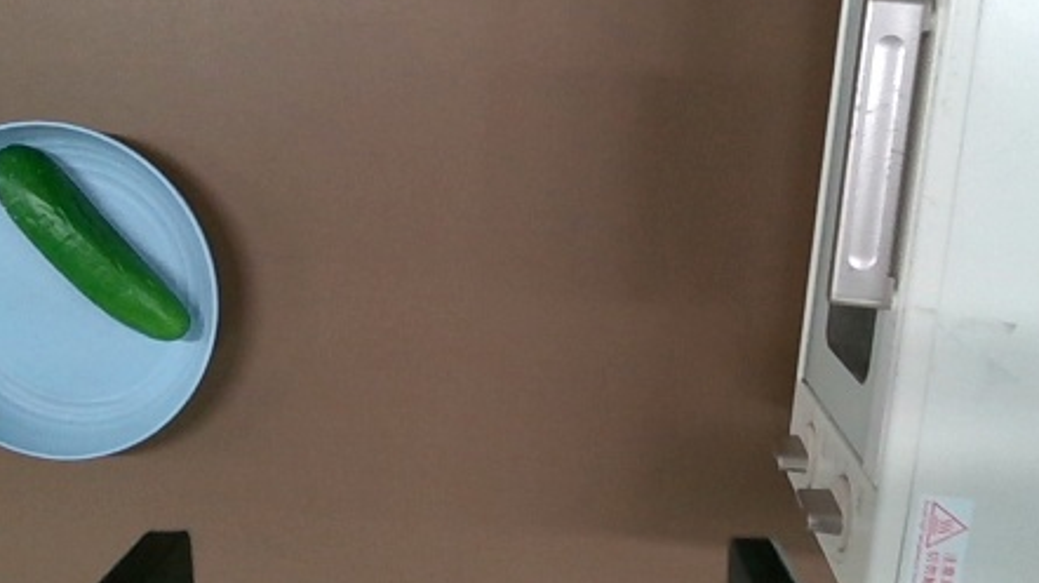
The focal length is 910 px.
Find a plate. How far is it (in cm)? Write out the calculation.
Pixel: (3, 342)
Opposite edges: (52, 123), (52, 457)
Size in the image = 457 - 123 = 334 px
Actual size ≈ 22.7 cm
Distance from the camera = focal length * actual size / size in the image = 910 * 22.7 / 334 = 61.8 cm
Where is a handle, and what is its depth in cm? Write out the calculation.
Pixel: (896, 19)
Opposite edges: (848, 145), (904, 153)
Size in the image = sqrt((904 - 848)^2 + (153 - 145)^2) = 57 px
Actual size ≈ 2.3 cm
Distance from the camera = focal length * actual size / size in the image = 910 * 2.3 / 57 = 36.7 cm
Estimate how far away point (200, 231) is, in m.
0.583
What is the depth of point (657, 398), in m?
0.602
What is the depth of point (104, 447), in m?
0.608
